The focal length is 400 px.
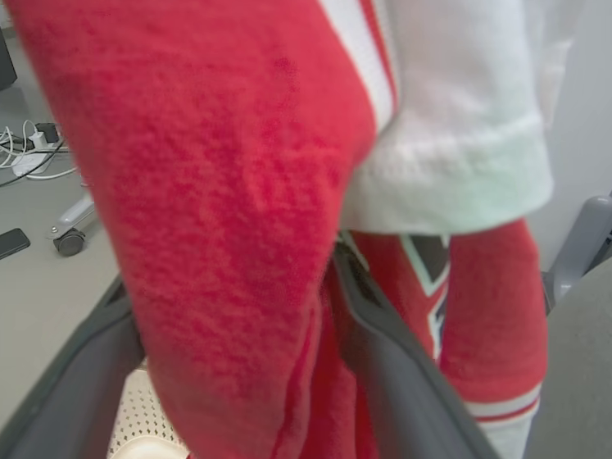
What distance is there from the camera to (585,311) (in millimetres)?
420

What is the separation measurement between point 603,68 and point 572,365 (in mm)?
387

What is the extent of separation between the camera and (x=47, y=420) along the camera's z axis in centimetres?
5.5

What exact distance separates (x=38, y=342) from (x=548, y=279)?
2.938 ft

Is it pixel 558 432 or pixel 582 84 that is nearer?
pixel 558 432

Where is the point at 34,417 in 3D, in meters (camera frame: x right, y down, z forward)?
(-0.041, 0.029, 0.054)

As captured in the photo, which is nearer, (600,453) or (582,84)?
(600,453)

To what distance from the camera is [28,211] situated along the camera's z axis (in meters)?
0.94

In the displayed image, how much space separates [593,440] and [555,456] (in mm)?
55

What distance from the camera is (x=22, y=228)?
34.76 inches

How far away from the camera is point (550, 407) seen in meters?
0.41

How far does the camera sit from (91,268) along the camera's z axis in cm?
78.8

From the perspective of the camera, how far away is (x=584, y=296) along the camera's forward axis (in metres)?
0.44

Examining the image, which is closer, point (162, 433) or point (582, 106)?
point (162, 433)

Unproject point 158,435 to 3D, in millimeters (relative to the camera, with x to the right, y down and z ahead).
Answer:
(-197, 277, 508)

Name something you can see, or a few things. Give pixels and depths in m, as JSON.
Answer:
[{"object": "cream basket", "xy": [133, 423], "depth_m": 0.493}]

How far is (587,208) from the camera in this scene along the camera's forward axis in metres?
0.66

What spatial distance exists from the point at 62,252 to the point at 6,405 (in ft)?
1.15
